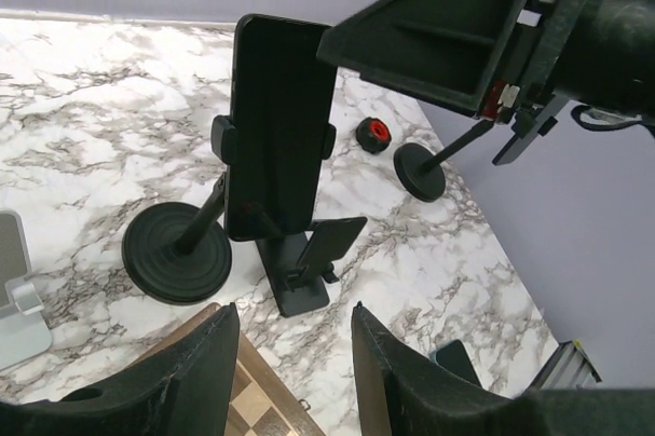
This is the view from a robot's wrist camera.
Is the small white holder at (5, 329) farther from the right or left edge of the photo?
right

Moving the small white holder at (5, 329) which way, right or left, would make it less off-centre in the picture?
right

